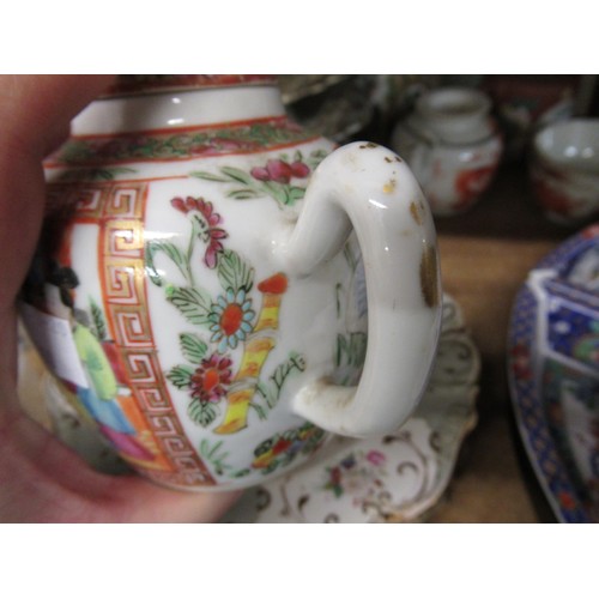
<question>How long is the teapot handle physically in centimetres? No need to be exact.</question>
<answer>7 cm</answer>
<question>how wide is the teapot handle, more than 9 cm? Yes or no?</question>
<answer>no</answer>
